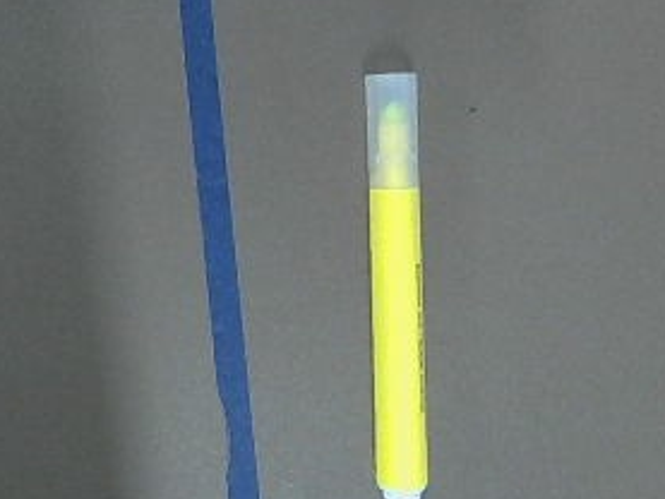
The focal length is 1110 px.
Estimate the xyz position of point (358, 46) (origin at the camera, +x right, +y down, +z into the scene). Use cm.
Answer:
(0.8, -6.4, 35.0)

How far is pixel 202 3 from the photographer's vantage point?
13.58 inches

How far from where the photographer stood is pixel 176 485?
364mm

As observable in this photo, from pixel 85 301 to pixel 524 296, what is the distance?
0.459ft

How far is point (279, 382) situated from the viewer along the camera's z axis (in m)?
0.361

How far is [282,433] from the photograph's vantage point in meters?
0.363

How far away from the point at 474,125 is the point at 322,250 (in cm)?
6.1

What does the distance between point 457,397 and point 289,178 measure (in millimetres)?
88

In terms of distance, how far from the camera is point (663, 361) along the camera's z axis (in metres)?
0.368

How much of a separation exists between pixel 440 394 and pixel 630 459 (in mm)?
62

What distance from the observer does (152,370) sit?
359 millimetres

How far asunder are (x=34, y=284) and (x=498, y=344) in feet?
0.490

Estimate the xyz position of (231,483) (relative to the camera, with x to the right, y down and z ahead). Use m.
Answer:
(-0.033, 0.076, 0.365)

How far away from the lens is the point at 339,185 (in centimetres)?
35.5

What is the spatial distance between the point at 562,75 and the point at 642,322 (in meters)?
0.081

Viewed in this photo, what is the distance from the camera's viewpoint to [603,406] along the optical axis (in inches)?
14.50

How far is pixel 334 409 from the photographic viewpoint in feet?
1.193

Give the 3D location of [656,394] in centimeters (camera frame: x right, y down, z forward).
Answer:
(10.0, 4.5, 36.9)

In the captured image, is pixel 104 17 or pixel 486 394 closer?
pixel 104 17
